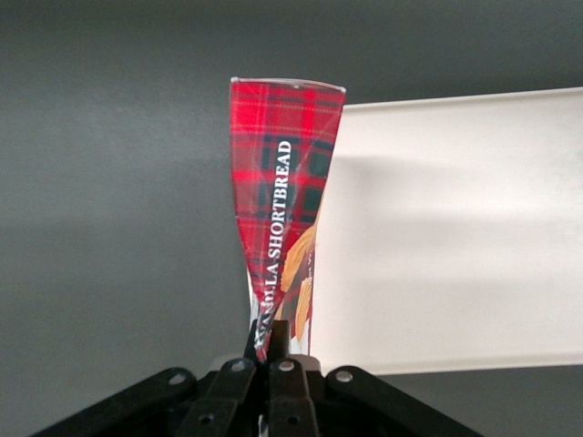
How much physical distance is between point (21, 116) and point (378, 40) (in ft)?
1.133

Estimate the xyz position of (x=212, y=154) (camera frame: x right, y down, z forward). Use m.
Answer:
(-0.078, -0.066, 0.338)

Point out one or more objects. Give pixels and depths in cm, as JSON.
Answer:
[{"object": "red cookie box", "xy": [283, 201], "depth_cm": 12.9}]

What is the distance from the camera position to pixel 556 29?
309 millimetres

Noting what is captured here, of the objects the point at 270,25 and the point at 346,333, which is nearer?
the point at 270,25

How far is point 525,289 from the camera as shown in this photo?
1.130ft

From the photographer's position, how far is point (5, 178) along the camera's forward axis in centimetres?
34.9

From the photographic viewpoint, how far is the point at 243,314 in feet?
1.186

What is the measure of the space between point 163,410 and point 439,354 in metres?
0.327

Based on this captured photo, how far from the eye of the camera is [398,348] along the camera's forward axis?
1.173 ft

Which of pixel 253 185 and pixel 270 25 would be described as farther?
pixel 270 25

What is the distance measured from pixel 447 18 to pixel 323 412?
340 millimetres

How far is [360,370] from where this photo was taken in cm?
11.2

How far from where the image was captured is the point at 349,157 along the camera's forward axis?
331 millimetres

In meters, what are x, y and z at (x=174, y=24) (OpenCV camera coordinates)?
(-0.109, -0.182, 0.321)

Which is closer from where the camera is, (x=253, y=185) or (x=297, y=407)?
(x=297, y=407)

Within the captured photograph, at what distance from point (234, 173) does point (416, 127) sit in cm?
24.7

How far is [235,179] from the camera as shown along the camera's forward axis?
130mm
